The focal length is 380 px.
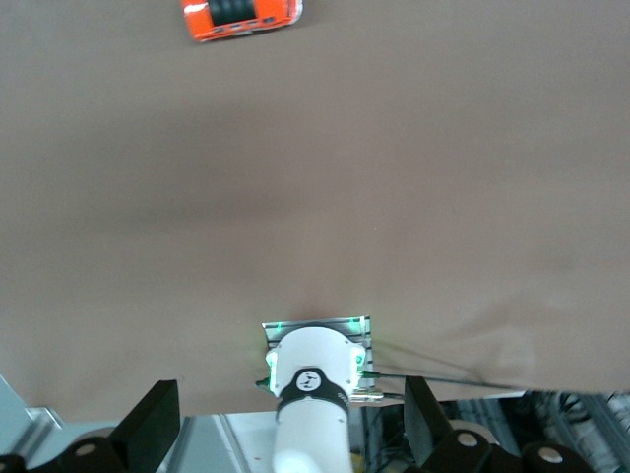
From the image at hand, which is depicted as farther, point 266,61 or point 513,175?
point 513,175

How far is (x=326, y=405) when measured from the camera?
0.581 meters

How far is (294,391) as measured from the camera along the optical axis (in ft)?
1.988

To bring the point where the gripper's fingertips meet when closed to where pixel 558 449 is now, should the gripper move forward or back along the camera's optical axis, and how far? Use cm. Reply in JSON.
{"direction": "back", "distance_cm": 7.0}

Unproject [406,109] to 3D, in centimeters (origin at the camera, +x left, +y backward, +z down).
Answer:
(-11.4, -49.5, -17.0)

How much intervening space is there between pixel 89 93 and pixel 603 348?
0.964 meters

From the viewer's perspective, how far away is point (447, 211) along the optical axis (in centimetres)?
57.4

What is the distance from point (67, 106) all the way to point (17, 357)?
0.567 m

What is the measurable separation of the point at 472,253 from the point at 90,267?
63.7cm

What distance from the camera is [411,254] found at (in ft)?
2.028

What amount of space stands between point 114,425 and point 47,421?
0.500 ft

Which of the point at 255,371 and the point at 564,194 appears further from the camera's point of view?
the point at 255,371

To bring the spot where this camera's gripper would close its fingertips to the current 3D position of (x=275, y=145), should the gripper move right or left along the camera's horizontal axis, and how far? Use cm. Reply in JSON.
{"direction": "left", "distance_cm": 4.9}

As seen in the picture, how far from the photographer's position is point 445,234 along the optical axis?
0.596m

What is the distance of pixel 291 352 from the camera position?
0.678 m

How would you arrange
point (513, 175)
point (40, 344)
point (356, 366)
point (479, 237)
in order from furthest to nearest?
point (40, 344), point (356, 366), point (479, 237), point (513, 175)

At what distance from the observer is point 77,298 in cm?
68.1

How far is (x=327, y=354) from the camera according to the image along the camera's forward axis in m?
0.663

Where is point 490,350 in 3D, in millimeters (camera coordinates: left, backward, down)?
(-334, -734, 212)

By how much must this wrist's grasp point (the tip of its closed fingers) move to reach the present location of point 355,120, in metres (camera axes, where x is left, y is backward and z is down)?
(-0.060, -0.340, -0.221)

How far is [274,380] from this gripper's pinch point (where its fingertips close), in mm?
551

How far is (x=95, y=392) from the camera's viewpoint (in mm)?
827

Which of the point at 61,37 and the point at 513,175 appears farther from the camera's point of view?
the point at 513,175

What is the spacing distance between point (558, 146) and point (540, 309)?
0.307m

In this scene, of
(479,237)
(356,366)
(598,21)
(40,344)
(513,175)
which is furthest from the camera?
(40,344)

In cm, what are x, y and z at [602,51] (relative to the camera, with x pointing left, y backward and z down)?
(-34.1, -45.3, -22.6)

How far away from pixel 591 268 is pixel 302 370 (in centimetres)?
50.7
